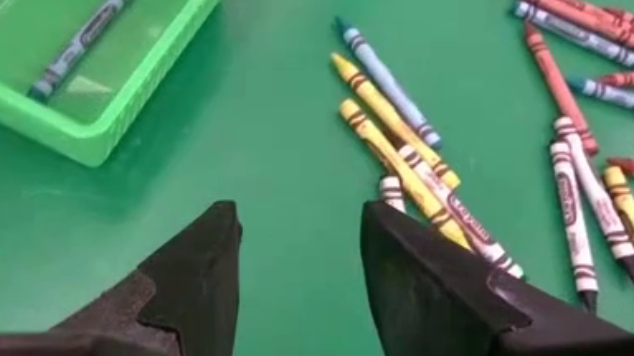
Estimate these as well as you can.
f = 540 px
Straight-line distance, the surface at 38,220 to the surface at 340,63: 16.5 cm.
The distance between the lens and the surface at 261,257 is 22.9 cm.
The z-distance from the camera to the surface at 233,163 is 24.4 cm.
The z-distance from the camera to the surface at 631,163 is 30.5 cm.
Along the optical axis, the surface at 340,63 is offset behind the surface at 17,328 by 9.2 cm.
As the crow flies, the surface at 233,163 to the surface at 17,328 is 11.0 cm.
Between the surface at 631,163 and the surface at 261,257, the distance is 20.8 cm.
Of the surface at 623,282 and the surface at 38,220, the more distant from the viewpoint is the surface at 623,282.
